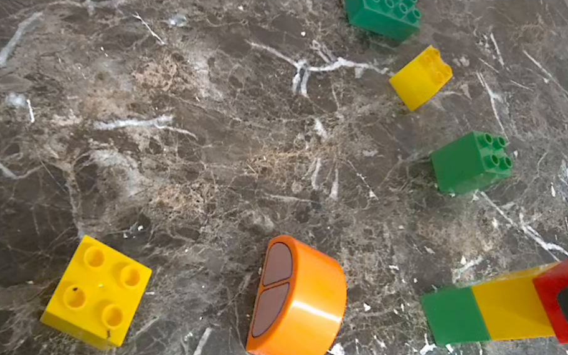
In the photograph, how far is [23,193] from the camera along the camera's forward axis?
0.595 ft

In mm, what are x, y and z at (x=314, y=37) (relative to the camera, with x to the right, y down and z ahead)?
(20, -102, 345)

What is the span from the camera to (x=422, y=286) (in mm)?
313

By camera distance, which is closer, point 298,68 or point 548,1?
point 298,68

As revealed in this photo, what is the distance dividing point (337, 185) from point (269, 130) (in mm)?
60

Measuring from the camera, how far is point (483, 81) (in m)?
0.47

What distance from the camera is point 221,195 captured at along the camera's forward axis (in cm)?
24.5

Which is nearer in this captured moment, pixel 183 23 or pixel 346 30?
pixel 183 23

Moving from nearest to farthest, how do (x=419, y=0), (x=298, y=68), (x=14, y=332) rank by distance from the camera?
(x=14, y=332) < (x=298, y=68) < (x=419, y=0)

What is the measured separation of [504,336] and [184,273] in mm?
188

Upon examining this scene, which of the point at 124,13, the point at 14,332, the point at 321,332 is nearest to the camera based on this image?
the point at 14,332

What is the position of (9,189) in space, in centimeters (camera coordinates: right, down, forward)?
(-13.0, 0.5, 17.8)

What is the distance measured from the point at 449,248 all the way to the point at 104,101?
27.1 cm

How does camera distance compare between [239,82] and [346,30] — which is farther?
[346,30]

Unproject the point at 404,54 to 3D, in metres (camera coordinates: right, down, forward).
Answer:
(0.103, -0.102, 0.408)

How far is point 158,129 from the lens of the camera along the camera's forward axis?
9.29 inches

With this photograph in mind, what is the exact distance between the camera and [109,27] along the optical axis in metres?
0.24

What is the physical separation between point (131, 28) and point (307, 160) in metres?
0.14

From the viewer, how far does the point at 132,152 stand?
0.728ft

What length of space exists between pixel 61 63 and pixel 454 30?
1.294 ft

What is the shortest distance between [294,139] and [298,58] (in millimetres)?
66

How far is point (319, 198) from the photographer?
0.944 ft

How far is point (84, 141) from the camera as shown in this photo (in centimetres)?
20.8
